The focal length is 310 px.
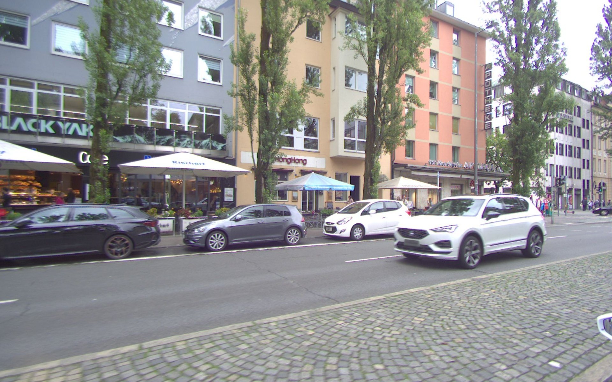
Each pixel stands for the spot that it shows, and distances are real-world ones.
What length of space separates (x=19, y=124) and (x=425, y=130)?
28.9 metres

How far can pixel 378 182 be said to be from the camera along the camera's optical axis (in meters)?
22.4

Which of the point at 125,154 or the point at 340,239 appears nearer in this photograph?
the point at 340,239

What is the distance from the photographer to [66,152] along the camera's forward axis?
16.4 metres

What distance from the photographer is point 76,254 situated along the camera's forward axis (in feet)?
28.1

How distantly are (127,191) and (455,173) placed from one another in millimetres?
27191

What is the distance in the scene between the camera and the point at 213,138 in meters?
18.9

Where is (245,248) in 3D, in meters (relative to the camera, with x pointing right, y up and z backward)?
(-1.95, -1.65, -9.79)

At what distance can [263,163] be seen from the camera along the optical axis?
1588cm

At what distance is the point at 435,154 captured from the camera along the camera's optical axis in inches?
1206

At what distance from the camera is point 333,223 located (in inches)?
484

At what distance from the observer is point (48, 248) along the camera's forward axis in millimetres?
7553

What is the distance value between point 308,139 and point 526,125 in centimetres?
1882

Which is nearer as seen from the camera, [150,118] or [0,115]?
[0,115]

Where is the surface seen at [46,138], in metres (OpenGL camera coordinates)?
(-12.50, 2.50, -14.98)

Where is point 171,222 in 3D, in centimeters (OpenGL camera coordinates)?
(-566, -114, -1298)

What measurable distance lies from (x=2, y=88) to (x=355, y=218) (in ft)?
59.5

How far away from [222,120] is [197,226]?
8.39 metres

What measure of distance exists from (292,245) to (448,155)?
85.7ft

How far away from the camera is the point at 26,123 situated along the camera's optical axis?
14642 millimetres

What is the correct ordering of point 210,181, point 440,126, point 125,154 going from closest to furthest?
point 125,154 → point 210,181 → point 440,126

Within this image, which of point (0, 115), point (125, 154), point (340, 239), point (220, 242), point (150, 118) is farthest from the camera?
point (150, 118)

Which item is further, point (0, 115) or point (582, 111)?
point (582, 111)
